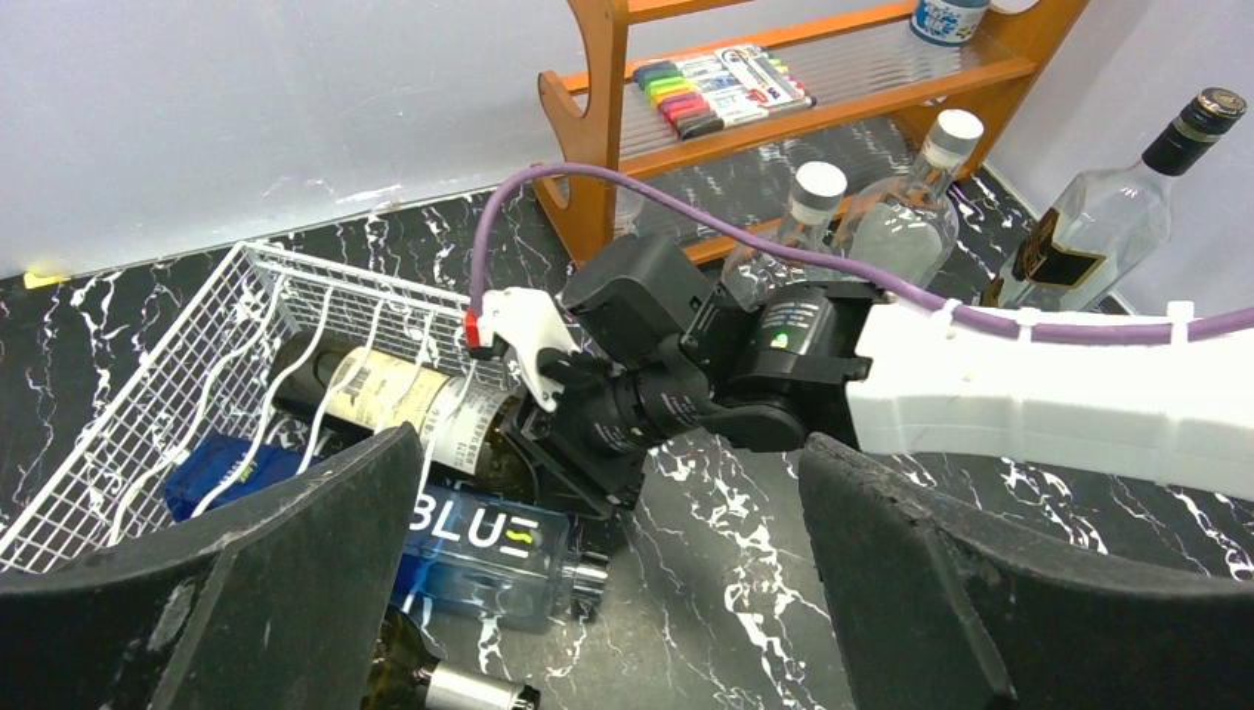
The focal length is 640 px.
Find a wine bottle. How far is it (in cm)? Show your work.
Location: (1103, 225)
Opposite edges: (1085, 172), (1154, 248)
Apparent span = √((1154 - 1085)² + (248 - 172)²) = 103 px
Real span ≈ 7.5 cm
Depth = focal length · real span / apparent span = 640 · 7.5 / 103 = 46.6 cm
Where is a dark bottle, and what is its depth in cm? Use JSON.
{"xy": [416, 681], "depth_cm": 40.1}
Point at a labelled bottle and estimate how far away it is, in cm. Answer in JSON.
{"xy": [899, 225], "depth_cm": 51.4}
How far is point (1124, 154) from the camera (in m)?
0.679
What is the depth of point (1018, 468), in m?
0.566
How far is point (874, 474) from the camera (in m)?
0.110
